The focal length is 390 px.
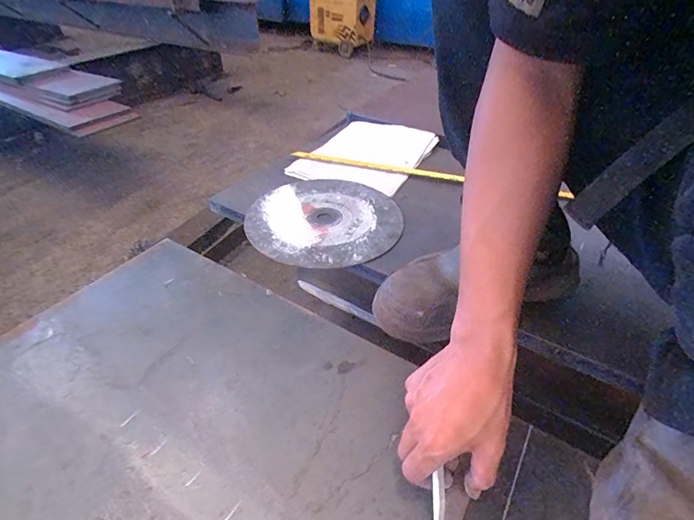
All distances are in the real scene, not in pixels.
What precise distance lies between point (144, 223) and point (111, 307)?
152.9cm

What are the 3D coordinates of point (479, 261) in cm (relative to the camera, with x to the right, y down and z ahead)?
(11.2, 0.1, 33.2)

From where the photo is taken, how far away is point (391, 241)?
1.999ft

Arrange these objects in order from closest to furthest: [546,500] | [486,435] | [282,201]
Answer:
[486,435], [546,500], [282,201]

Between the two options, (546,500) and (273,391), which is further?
(273,391)

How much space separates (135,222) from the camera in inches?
72.89

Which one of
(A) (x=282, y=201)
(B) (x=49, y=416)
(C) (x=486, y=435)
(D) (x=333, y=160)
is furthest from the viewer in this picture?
(D) (x=333, y=160)

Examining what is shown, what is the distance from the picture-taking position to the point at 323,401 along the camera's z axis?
0.42 m

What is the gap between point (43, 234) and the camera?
1.77m

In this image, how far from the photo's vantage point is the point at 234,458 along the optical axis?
0.38m

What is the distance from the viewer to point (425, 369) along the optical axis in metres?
0.36

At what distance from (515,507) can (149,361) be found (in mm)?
408

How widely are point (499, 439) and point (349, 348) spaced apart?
0.20 metres

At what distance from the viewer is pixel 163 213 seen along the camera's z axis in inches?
77.75

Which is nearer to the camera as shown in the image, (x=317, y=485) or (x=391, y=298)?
(x=317, y=485)

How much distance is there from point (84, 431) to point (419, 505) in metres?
0.34

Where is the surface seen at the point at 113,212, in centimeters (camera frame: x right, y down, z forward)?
(-110.4, -22.6, 186.2)

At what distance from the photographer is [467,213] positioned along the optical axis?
1.147ft

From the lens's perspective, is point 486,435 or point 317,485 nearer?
point 486,435

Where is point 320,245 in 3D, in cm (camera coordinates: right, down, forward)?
(-4.0, -2.3, 60.1)

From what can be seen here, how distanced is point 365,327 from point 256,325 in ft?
1.52

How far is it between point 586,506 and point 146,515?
387 mm

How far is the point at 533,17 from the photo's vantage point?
279 millimetres
